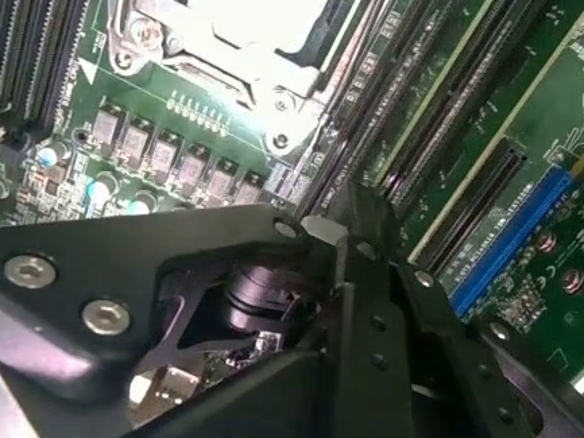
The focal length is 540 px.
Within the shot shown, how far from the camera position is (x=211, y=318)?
0.107m

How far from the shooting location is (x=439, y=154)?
17.5 cm

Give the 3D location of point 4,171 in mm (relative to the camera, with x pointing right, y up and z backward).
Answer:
(-104, 17, -200)

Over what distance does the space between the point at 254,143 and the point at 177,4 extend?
48 millimetres

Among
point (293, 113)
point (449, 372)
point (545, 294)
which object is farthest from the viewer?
point (293, 113)

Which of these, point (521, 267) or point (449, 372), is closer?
point (449, 372)

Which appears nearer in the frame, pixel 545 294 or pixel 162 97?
pixel 545 294

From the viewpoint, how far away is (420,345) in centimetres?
10.3

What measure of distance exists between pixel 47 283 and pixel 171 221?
0.098 ft

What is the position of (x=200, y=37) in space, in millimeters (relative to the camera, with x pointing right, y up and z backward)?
(-27, 55, -164)

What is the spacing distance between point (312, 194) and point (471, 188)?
0.054 metres

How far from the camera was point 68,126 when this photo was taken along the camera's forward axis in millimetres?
188

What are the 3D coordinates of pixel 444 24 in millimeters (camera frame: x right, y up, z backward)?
(45, 57, -158)

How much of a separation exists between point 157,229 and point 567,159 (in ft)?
0.457

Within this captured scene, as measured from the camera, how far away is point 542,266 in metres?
0.158

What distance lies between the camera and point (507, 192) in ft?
0.587

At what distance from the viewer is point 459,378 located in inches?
3.44

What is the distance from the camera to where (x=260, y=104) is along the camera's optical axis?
0.567 feet

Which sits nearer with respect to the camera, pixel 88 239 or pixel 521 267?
pixel 88 239

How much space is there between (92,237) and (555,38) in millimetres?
141

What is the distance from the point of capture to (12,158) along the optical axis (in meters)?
0.183

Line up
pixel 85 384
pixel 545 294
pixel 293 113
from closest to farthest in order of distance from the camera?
pixel 85 384 → pixel 545 294 → pixel 293 113
